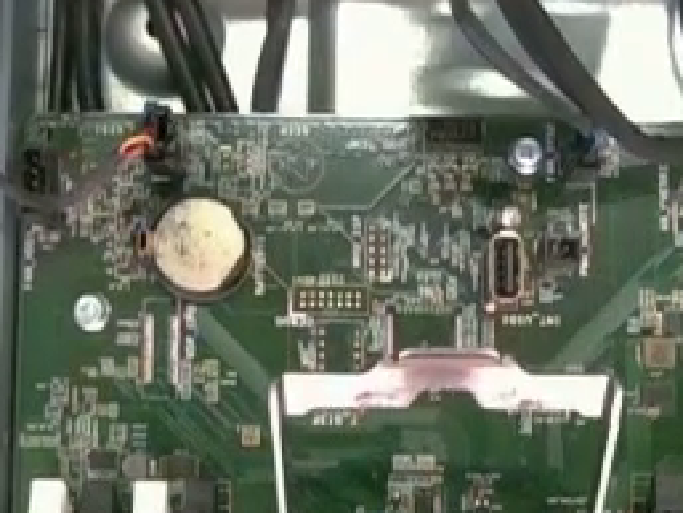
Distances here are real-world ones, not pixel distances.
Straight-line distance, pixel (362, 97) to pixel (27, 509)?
about 119 millimetres

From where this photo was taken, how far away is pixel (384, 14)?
about 255 millimetres

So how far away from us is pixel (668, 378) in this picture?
about 225 millimetres

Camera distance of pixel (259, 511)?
about 224 millimetres

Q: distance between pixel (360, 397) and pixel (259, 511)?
about 33 millimetres

